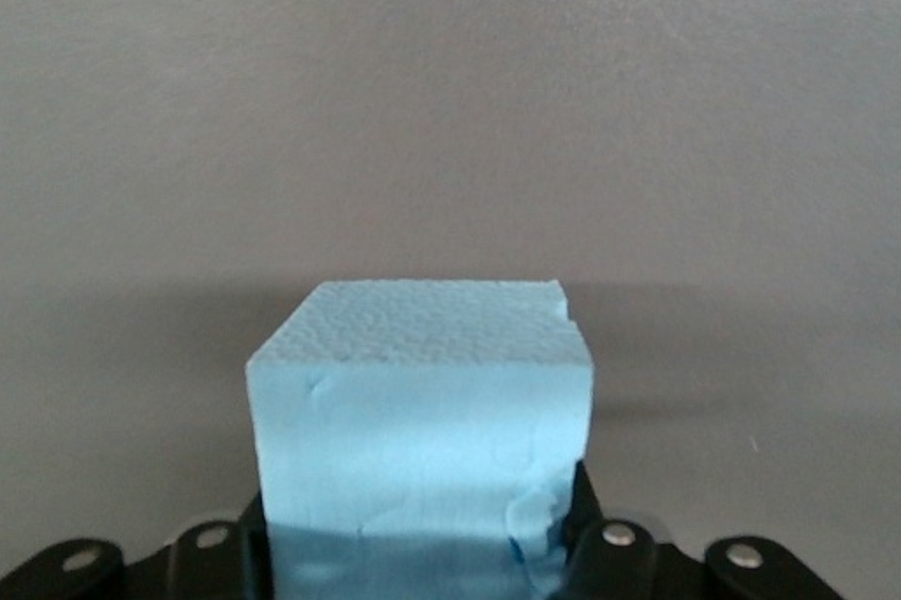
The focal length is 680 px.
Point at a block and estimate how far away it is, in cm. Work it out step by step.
Pixel: (421, 409)
Endpoints: (259, 471), (572, 471)
Size in the image = 572 − 259 = 313 px
True size ≈ 5.2 cm
Depth = focal length × true size ÷ size in the image = 680 × 5.2 ÷ 313 = 11.3 cm
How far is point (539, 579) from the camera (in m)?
0.117
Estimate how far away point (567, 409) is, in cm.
10.9
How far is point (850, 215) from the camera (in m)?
0.223
